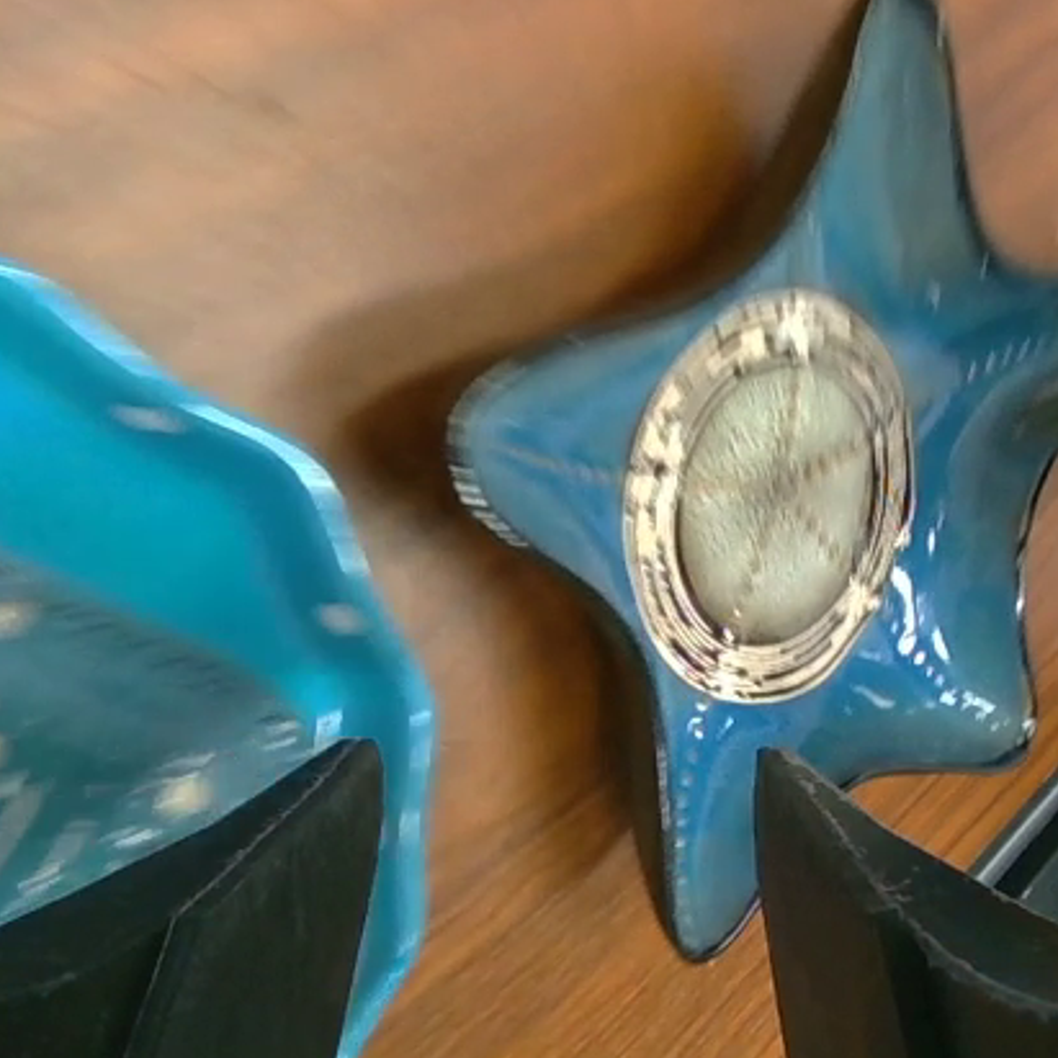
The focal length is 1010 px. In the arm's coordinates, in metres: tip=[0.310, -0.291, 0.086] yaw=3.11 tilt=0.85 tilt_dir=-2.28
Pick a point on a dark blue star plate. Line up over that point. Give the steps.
Dark blue star plate: pixel (786, 474)
Where the gripper would land: (415, 680)
Offset right in the picture ≈ 0.114 m
Offset up in the picture ≈ 0.032 m
Picture right, in the arm's axes = (cos(yaw), sin(yaw)) = (cos(3.11), sin(3.11)) = (-1.000, 0.032)
Picture up, in the arm's axes = (-sin(yaw), cos(yaw)) = (-0.032, -1.000)
Move = offset right × picture right + offset up × picture up = 0.114 × (-1.000, 0.032) + 0.032 × (-0.032, -1.000) = (-0.115, -0.028) m
New position = tip + move = (0.310, -0.291) + (-0.115, -0.028) = (0.195, -0.319) m
Distance to move = √((-0.115)² + (-0.028)²) = 0.118 m
Already lined up (within 0.02 m)? 0.118 ≥ 0.02, so no
